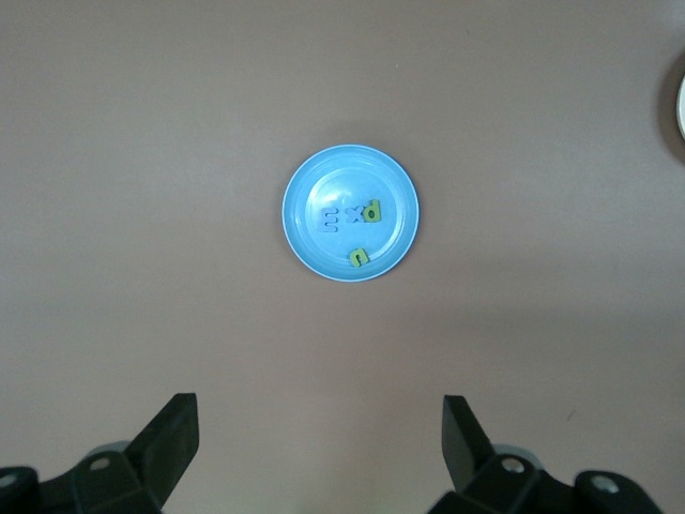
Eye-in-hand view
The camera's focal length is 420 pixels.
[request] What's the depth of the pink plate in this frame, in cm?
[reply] Pink plate not visible.
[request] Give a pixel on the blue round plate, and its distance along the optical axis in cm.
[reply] column 321, row 182, 61.6 cm
